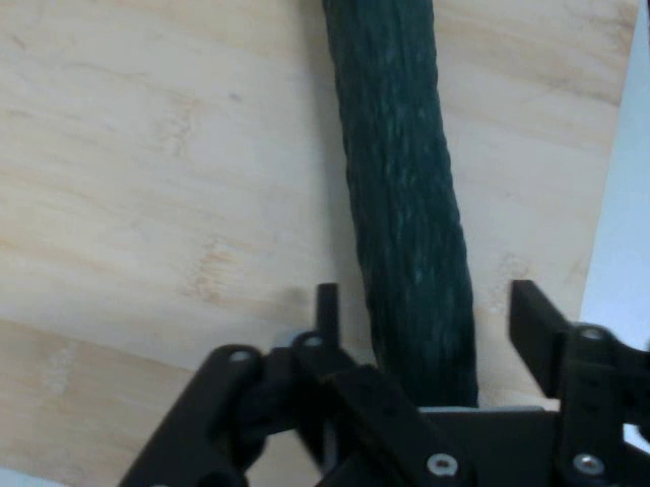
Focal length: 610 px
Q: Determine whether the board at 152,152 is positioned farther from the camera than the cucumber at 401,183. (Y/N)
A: Y
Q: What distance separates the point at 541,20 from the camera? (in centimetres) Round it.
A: approx. 24 centimetres
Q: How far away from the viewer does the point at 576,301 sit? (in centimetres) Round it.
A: approx. 22 centimetres
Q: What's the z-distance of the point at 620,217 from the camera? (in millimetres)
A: approx. 241 millimetres
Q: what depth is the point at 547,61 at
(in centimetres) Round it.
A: approx. 24 centimetres
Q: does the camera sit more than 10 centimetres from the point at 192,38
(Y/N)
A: Y
